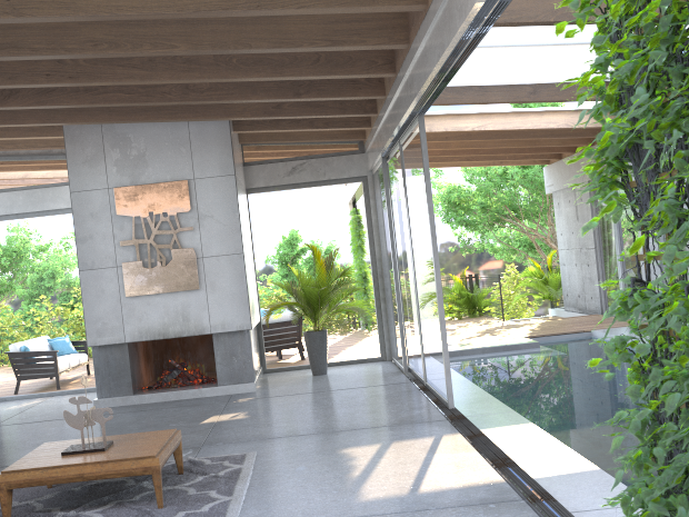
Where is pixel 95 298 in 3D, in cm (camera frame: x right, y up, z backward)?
(-307, -49, -1199)

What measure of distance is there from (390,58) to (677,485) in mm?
6781

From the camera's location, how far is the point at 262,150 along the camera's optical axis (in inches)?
561

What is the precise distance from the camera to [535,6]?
880cm

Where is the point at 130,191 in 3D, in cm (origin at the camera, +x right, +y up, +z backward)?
(-262, 82, -1199)

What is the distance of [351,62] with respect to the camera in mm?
9183

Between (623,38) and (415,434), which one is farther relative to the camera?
(415,434)

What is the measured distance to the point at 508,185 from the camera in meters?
23.9

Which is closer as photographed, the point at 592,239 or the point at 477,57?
the point at 477,57

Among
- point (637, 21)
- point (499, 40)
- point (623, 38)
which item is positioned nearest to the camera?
point (637, 21)

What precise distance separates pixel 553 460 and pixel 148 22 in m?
4.60

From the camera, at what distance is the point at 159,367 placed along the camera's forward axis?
46.2ft

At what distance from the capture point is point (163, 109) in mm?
11446

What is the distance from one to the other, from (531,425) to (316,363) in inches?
219

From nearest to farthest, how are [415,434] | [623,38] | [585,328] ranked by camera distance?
[623,38] → [415,434] → [585,328]

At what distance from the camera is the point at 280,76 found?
916 cm

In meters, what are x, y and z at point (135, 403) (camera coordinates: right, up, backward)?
(-2.58, -1.78, -11.99)

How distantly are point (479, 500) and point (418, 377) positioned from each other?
5.93 meters

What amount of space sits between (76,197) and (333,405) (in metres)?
4.31

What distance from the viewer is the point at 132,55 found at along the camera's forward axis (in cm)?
800

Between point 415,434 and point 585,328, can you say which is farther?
point 585,328

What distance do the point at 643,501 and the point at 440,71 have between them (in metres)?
4.55

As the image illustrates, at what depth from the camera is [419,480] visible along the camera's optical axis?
20.7ft
